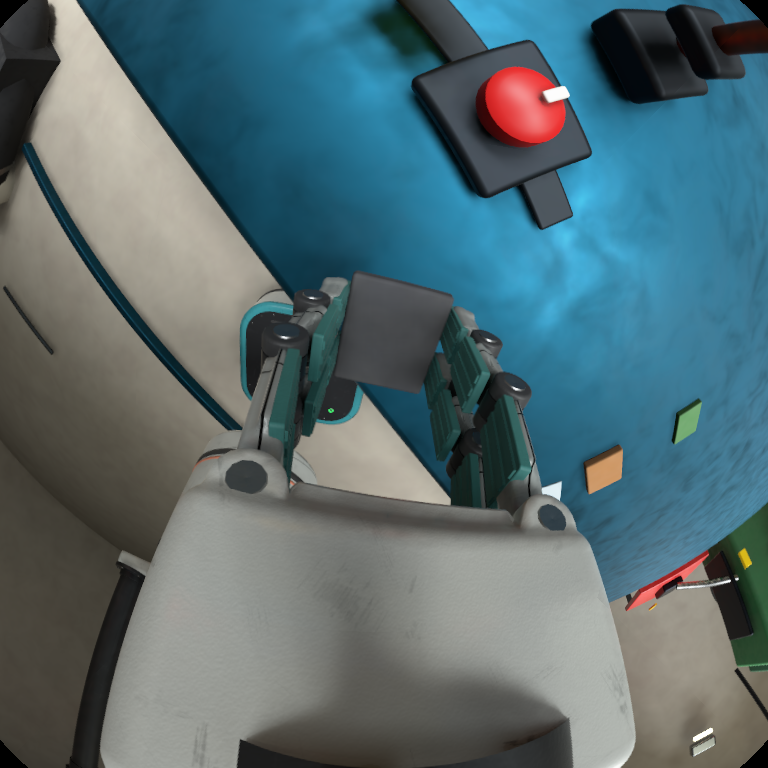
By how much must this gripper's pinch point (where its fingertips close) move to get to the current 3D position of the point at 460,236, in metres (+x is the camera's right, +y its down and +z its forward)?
(0.054, -0.094, 0.064)

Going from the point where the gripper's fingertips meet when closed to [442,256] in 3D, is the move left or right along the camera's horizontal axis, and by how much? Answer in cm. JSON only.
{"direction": "right", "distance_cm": 4.1}

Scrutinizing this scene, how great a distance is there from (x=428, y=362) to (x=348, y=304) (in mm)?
52

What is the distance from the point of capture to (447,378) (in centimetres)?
14.9

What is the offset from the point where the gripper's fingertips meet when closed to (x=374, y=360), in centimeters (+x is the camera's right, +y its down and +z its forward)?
(-0.8, 0.3, 1.7)

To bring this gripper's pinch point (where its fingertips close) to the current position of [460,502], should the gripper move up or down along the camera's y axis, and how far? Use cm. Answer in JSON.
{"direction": "down", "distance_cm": 5.6}

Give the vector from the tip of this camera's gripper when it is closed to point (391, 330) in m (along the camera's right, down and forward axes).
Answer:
(0.001, -0.011, 0.007)

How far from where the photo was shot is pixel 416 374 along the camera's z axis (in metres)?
0.17

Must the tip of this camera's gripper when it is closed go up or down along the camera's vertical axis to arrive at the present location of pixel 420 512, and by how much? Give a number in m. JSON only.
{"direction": "down", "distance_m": 0.040}

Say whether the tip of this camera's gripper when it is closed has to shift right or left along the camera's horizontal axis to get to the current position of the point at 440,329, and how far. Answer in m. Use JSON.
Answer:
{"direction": "right", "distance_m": 0.025}

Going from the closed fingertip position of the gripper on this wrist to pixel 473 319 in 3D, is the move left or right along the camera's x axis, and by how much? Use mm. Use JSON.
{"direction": "right", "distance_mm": 41}

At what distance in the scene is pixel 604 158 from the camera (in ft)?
0.53

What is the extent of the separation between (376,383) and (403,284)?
5.8 cm

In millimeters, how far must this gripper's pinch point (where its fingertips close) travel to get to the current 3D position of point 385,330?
14

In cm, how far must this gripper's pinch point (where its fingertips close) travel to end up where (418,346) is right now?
1.9

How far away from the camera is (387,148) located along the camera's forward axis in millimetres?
176

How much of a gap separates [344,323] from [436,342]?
0.155 ft

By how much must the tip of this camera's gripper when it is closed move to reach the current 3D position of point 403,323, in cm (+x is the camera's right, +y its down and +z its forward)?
(0.7, -1.5, 0.5)

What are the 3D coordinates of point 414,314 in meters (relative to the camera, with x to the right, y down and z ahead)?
(0.015, -0.034, 0.150)

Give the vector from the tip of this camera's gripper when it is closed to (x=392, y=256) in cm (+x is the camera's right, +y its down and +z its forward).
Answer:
(0.4, -8.0, 7.5)
